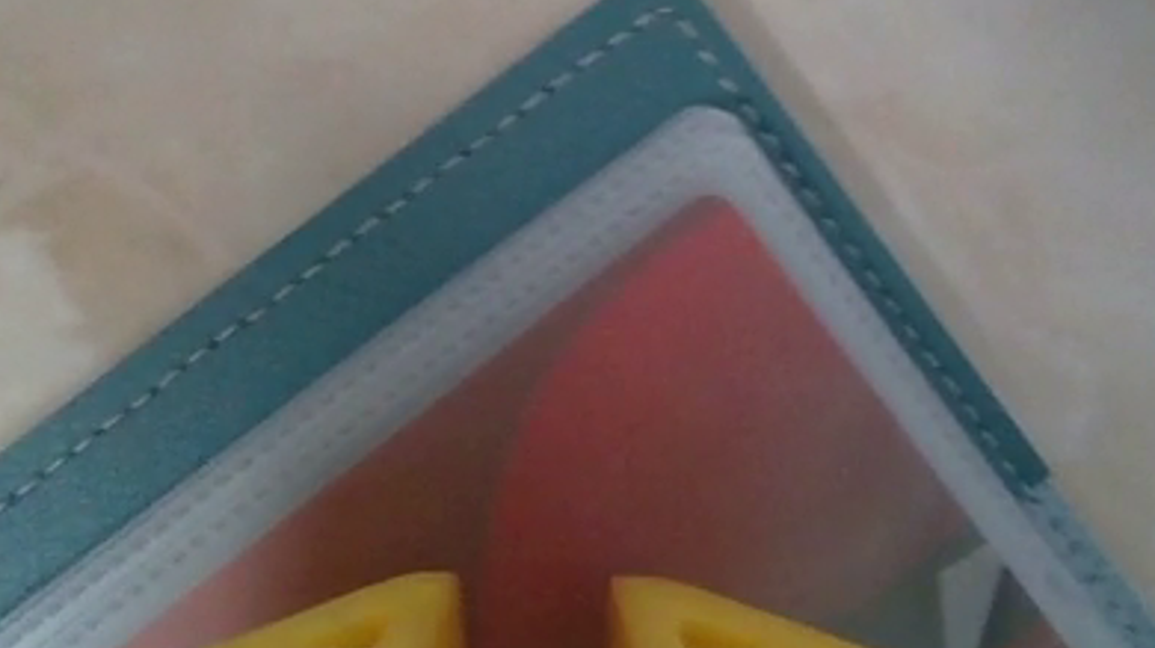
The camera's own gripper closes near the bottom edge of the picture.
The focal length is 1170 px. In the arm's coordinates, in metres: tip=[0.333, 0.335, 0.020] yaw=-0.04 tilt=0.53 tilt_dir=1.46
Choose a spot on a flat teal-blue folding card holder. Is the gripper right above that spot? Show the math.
Flat teal-blue folding card holder: pixel (146, 421)
Going straight down, the gripper lands at: (533, 609)
Error right in the image ≈ -0.034 m
Error up in the image ≈ 0.017 m
Image right, in the arm's axes = (cos(yaw), sin(yaw)) = (cos(-0.04), sin(-0.04)) = (0.999, -0.040)
Image up, in the arm's axes = (-sin(yaw), cos(yaw)) = (0.040, 0.999)
Move = error right × image right + error up × image up = -0.034 × (0.999, -0.040) + 0.017 × (0.040, 0.999) = (-0.033, 0.018) m
Target = tip + move = (0.333, 0.335) + (-0.033, 0.018) = (0.300, 0.353) m
Length of the move = √((-0.033)² + 0.018²) = 0.038 m
Lined up (within 0.02 m)? 0.038 ≥ 0.02, so no
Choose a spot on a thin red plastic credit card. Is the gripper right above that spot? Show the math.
Thin red plastic credit card: pixel (694, 359)
Going straight down, the gripper lands at: (533, 609)
Error right in the image ≈ 0.014 m
Error up in the image ≈ 0.022 m
Image right, in the arm's axes = (cos(yaw), sin(yaw)) = (cos(-0.04), sin(-0.04)) = (0.999, -0.040)
Image up, in the arm's axes = (-sin(yaw), cos(yaw)) = (0.040, 0.999)
Move = error right × image right + error up × image up = 0.014 × (0.999, -0.040) + 0.022 × (0.040, 0.999) = (0.015, 0.021) m
Target = tip + move = (0.333, 0.335) + (0.015, 0.021) = (0.348, 0.356) m
Length of the move = √(0.015² + 0.021²) = 0.026 m
Lined up (within 0.02 m)? 0.026 ≥ 0.02, so no
